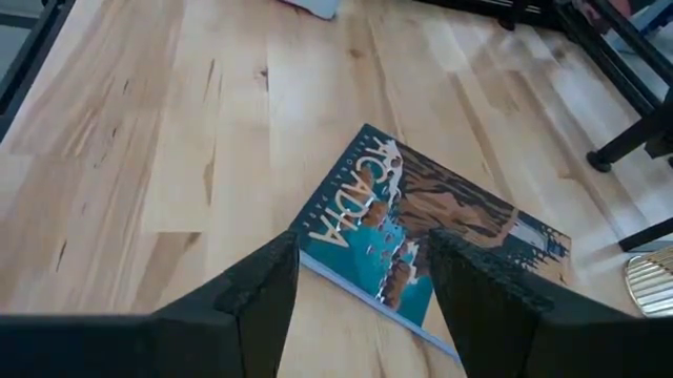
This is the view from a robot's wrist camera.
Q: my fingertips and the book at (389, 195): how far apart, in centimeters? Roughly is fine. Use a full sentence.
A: Measured from the fingertips, the book at (389, 195) is 18 cm away.
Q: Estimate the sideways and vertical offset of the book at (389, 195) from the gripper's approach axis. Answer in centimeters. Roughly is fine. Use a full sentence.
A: The sideways and vertical offset from the gripper's axis to the book at (389, 195) is 4 cm right and 5 cm down.
